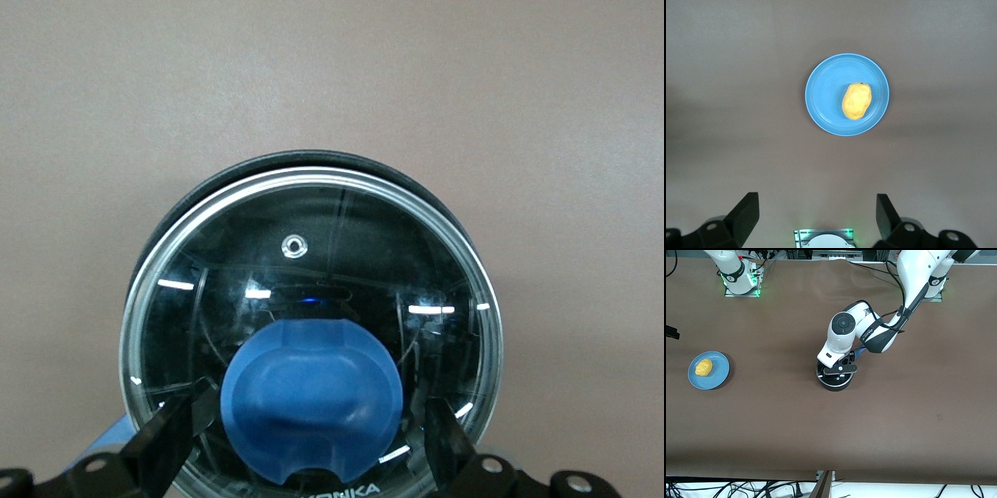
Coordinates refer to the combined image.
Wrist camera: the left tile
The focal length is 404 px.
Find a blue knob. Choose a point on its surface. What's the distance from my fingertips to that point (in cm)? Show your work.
Where the fingertips would meet: at (310, 405), depth ≈ 16.4 cm
Blue knob: at (312, 385), depth ≈ 13.4 cm
Forward = object depth − fingertip depth = 13.4 − 16.4 = -3.0 cm
Right of the fingertips ≈ 0.2 cm
Down from the fingertips ≈ -1.8 cm
Straight-line distance = √(forward² + right² + down²) = √((-3.0)² + 0.2² + (-1.8)²) = 3.5 cm
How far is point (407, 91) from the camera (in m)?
0.24
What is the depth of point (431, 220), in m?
0.16
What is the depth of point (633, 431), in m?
0.29
